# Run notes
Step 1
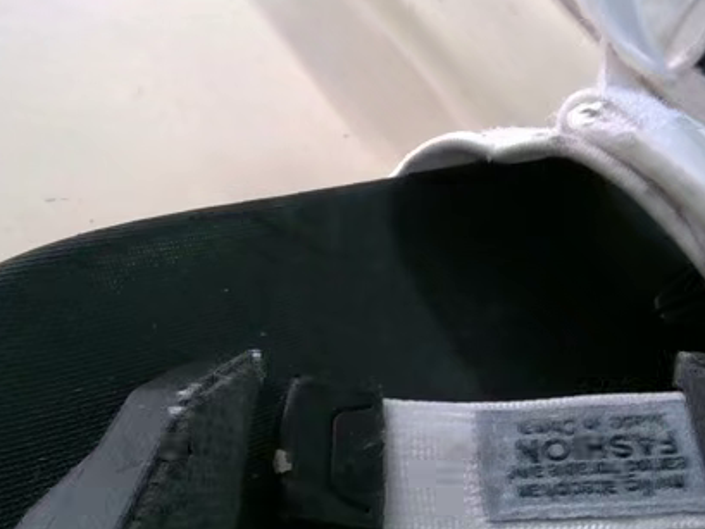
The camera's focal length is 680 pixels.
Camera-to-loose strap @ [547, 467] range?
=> 0.10 metres
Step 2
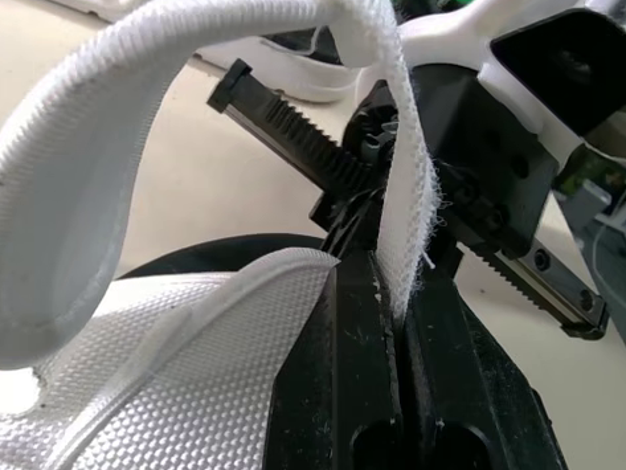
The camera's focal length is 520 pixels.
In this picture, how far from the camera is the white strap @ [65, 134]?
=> 0.06 metres
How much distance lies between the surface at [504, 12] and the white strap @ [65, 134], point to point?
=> 0.10 metres
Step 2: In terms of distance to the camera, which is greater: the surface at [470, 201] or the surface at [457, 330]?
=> the surface at [470, 201]
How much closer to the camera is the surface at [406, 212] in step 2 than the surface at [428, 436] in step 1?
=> 0.02 metres
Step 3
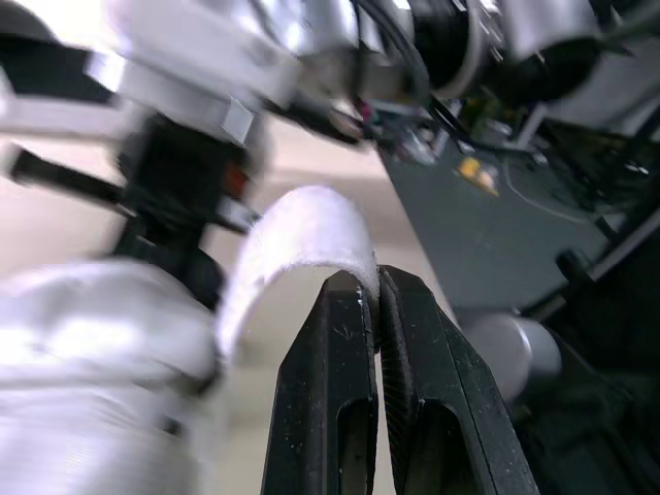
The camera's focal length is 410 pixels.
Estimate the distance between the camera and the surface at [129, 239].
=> 0.15 metres
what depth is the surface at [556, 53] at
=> 0.23 metres
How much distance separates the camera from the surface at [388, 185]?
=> 0.33 metres
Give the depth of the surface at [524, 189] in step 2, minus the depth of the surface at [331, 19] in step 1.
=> -0.14 metres
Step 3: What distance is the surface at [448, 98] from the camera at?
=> 0.27 metres
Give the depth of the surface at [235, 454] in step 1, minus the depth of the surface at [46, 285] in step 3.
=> -0.03 metres
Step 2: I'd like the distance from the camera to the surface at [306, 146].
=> 0.14 metres
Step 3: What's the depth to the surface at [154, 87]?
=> 0.12 metres
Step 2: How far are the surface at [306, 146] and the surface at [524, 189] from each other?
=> 0.06 metres
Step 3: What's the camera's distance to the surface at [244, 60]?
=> 0.11 metres
